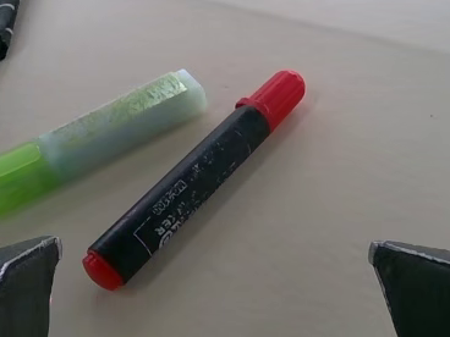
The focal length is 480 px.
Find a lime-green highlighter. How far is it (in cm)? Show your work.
Position in the image: (12, 178)
Opposite edges: (76, 119), (99, 165)
Size in pixels = sqrt((99 - 76)^2 + (165 - 119)^2) = 51 px
Real size ≈ 2.3 cm
Depth = focal length * real size / size in pixels = 480 * 2.3 / 51 = 21.6 cm
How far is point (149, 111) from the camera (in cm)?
21.7
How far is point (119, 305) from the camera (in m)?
0.18
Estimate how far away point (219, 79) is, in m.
0.23
